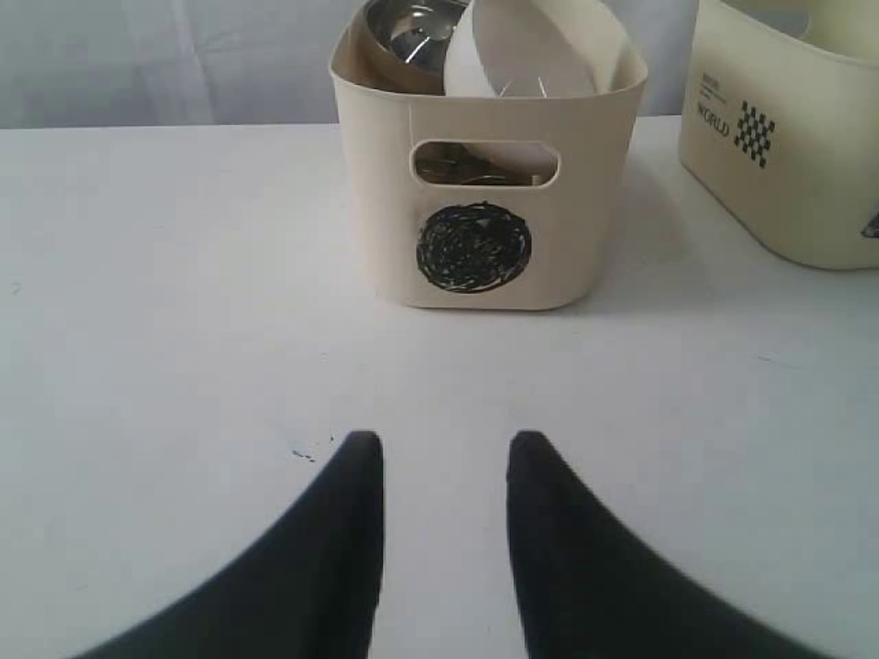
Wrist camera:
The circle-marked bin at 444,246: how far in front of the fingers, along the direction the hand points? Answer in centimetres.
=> Approximately 27.5 centimetres.
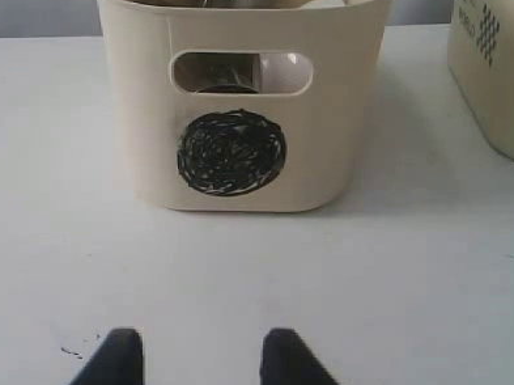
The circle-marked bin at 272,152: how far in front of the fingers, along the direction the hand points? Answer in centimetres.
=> Approximately 26.4 centimetres.
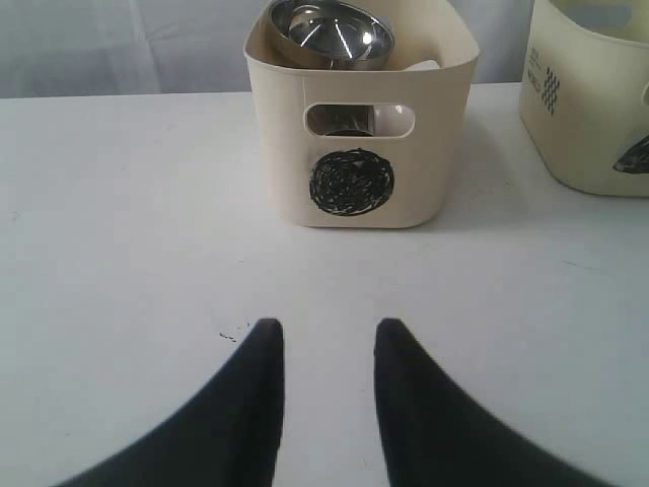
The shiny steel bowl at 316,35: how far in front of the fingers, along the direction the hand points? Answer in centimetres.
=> Approximately 41.0 centimetres.
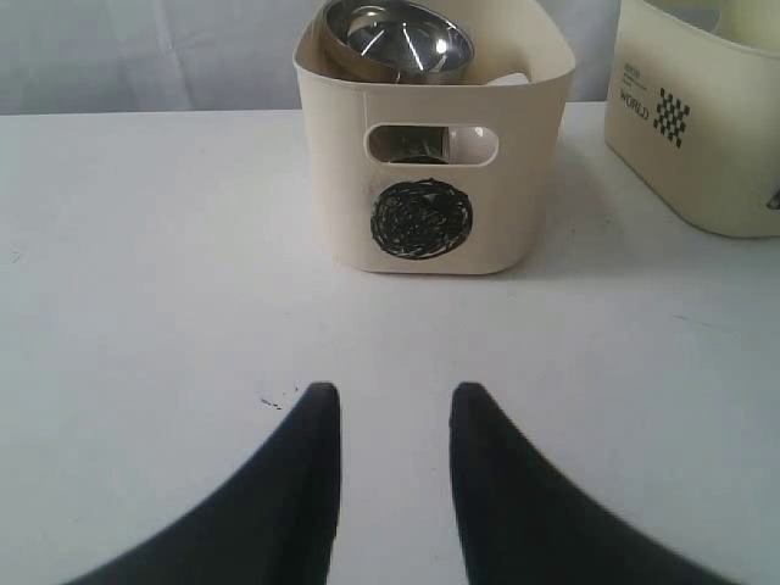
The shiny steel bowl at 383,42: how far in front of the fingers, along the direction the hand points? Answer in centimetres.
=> Approximately 41.4 centimetres.
